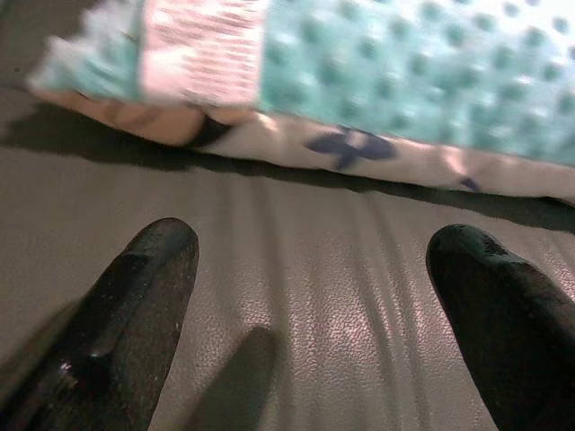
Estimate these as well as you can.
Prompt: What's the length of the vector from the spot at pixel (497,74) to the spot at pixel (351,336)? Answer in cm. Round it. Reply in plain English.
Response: The actual distance between the spot at pixel (497,74) and the spot at pixel (351,336) is close to 14 centimeters.

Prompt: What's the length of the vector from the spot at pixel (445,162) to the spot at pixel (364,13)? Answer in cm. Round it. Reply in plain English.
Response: The actual distance between the spot at pixel (445,162) and the spot at pixel (364,13) is close to 9 centimeters.

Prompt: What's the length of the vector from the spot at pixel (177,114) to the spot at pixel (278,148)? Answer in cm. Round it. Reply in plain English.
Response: The actual distance between the spot at pixel (177,114) and the spot at pixel (278,148) is close to 5 centimeters.

